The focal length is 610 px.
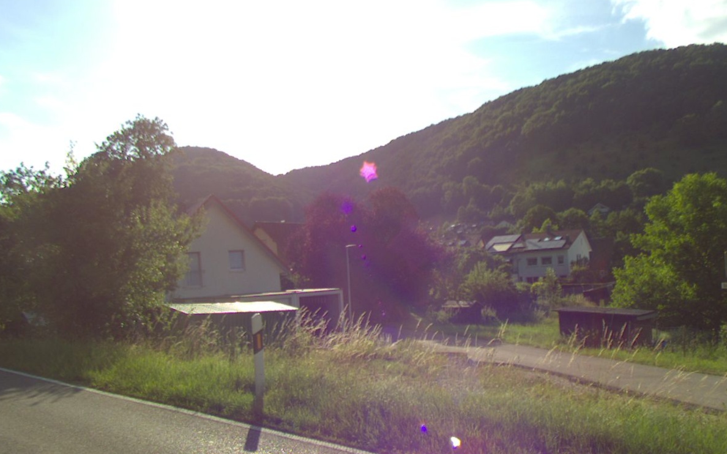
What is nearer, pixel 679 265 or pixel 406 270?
pixel 679 265

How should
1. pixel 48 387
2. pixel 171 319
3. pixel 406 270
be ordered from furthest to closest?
pixel 406 270 > pixel 171 319 > pixel 48 387

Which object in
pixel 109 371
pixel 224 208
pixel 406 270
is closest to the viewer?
pixel 109 371

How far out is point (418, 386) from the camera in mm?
13133

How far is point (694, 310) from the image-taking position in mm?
29702

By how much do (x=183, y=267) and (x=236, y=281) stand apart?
1380 cm

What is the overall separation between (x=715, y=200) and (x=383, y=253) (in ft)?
65.1

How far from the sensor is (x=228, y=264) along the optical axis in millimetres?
38231

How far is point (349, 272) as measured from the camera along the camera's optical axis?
42176mm

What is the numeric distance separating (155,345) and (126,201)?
5.73 m

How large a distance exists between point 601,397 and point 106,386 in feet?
30.2

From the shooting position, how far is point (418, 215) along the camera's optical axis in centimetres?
4612

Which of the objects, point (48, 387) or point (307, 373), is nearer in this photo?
point (307, 373)

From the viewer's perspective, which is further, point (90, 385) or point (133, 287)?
point (133, 287)

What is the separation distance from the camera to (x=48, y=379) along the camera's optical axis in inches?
399

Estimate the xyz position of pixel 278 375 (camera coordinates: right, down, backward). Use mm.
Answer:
(-1147, 1947, -8069)

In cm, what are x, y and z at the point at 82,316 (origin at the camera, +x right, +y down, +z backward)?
(-727, 225, -1575)

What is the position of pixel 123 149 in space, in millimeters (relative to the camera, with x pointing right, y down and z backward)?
(-8614, -2664, -22304)

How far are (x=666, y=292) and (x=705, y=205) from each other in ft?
16.8

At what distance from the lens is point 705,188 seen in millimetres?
32345

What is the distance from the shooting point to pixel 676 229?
1334 inches

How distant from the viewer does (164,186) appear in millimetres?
22180

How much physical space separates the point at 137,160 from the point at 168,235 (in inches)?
342
